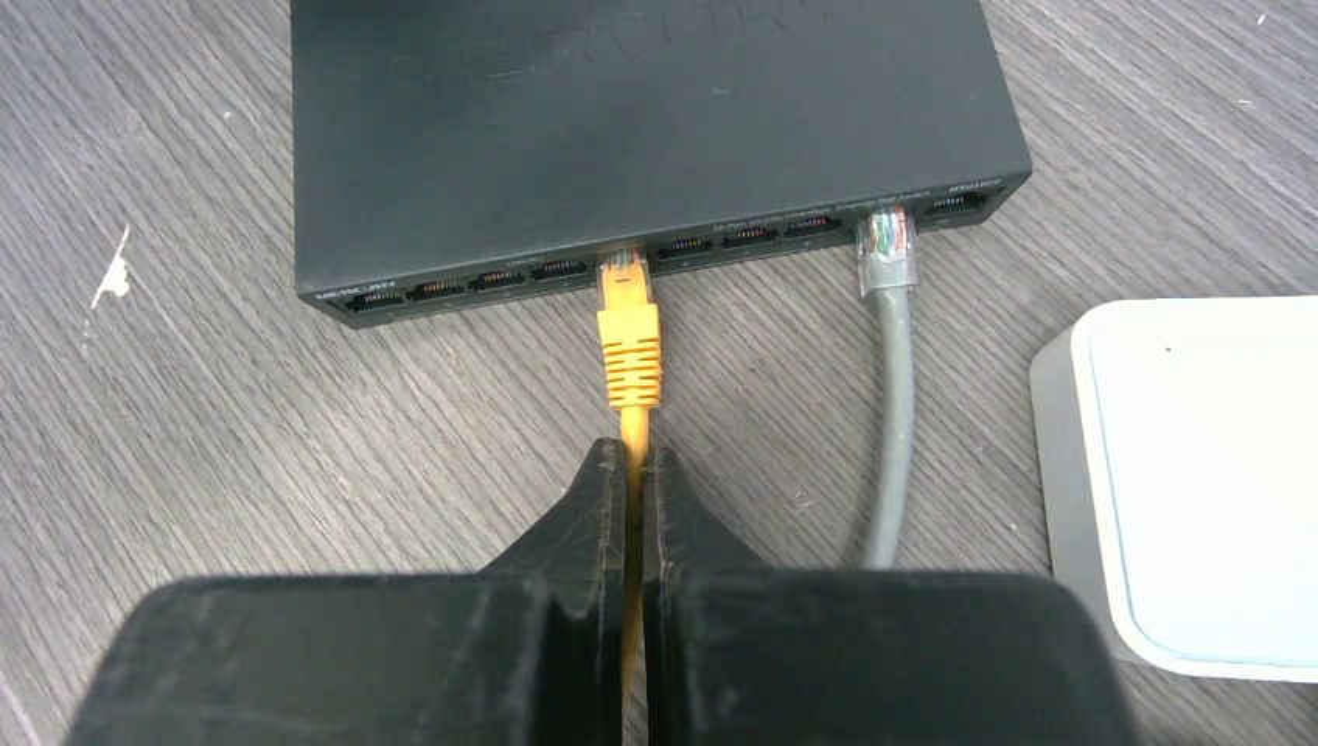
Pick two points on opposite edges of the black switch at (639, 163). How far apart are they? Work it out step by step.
Actual span ~ 15.7 cm
Opposite edges: (294, 163), (1031, 163)
Apparent span = 1031 - 294 = 737 px
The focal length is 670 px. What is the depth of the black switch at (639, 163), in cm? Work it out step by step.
Distance from the camera = focal length * actual span / apparent span = 670 * 15.7 / 737 = 14.3 cm
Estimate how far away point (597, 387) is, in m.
0.159
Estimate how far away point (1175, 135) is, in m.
0.164
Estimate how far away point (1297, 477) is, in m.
0.120
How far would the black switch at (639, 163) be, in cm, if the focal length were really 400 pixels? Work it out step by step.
Distance from the camera = focal length * actual span / apparent span = 400 * 15.7 / 737 = 8.5 cm
